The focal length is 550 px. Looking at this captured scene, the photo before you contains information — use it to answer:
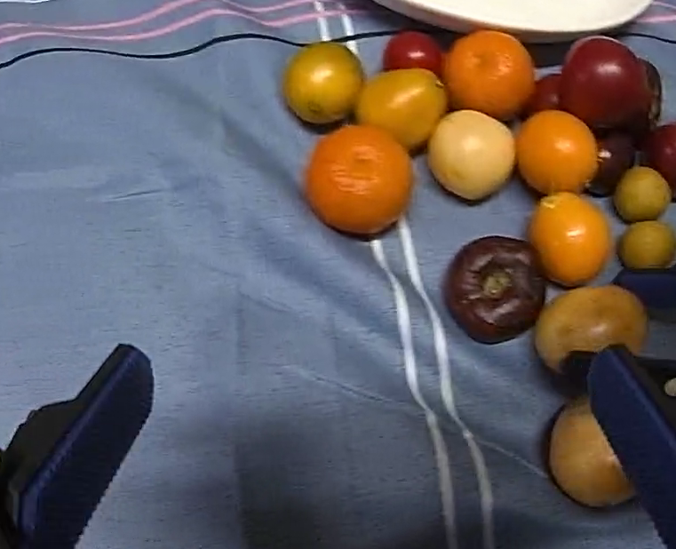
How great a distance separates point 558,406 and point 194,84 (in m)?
0.228

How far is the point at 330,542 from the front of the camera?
0.585 ft

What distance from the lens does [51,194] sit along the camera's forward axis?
23.5cm

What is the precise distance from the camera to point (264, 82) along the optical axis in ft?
0.860

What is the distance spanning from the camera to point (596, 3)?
0.288 metres

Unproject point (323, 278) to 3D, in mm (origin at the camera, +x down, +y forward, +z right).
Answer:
(2, 222, -6)

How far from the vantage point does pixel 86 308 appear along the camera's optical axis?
8.51 inches

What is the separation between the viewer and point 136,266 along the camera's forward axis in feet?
0.734

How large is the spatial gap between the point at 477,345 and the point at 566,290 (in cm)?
4.7

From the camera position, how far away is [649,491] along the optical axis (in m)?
0.080

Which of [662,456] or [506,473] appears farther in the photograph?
[506,473]

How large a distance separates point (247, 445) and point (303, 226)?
0.093m

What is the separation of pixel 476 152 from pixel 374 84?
55mm

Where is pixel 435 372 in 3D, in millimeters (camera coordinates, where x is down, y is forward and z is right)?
(38, 206, 37)

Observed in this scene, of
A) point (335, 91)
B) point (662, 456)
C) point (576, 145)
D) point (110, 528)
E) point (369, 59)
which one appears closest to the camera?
point (662, 456)

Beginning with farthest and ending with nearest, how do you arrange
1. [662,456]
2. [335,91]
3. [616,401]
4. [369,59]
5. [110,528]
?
1. [369,59]
2. [335,91]
3. [110,528]
4. [616,401]
5. [662,456]

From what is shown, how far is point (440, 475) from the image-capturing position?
0.607 ft

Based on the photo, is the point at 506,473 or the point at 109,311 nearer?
the point at 506,473

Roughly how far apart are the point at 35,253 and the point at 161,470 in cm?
11.4

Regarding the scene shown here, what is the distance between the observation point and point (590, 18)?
0.280 meters

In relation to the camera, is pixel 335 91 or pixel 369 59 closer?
pixel 335 91

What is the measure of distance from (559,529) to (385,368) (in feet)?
0.307

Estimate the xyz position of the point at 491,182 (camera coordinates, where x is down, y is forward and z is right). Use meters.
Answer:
(-0.038, 0.223, 0.065)
